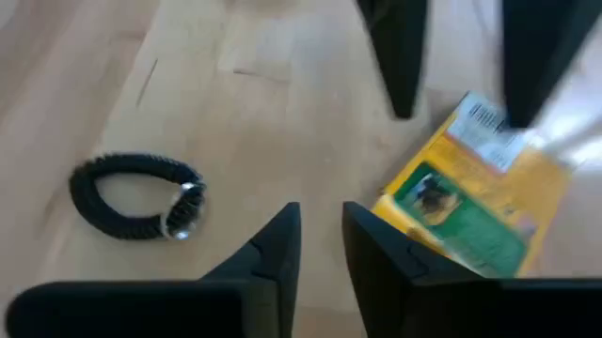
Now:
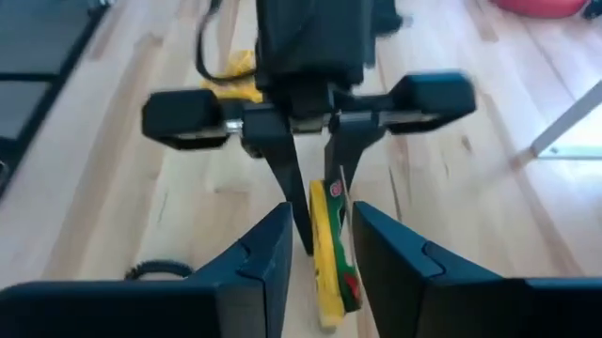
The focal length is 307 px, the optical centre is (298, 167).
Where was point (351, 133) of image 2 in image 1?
moved
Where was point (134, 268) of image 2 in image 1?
[92, 162]
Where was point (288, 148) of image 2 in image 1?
moved
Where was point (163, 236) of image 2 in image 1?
[145, 121]
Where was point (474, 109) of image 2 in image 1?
moved
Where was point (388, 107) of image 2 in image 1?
moved
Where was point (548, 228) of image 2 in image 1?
out of view
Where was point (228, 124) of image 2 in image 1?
out of view
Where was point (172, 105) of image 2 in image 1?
moved
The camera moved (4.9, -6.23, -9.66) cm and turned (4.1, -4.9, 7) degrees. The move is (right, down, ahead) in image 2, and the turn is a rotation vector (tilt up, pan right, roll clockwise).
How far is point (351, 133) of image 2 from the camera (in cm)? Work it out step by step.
In image 1: it moved, so can't triangulate
Depth ≈ 17.4 cm
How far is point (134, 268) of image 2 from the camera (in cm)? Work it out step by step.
In image 1: (92, 162)
Lens distortion: small
With the camera's turn undone = (92, 162) rotated by (-4.1, 4.9, -7) degrees = (129, 206)
Disparity in y = 206 − 268 = -62 px
Pixels from centre = 206 − 167 = 39 px
Depth = (focal length × move down − pixels from centre × move ahead) ÷ disparity = (307 × (-6.23) − 39 × (-9.66)) ÷ (-62) = (-1912.61 − (-376.74)) ÷ (-62) = -1535.87 ÷ (-62) = 24.8 cm
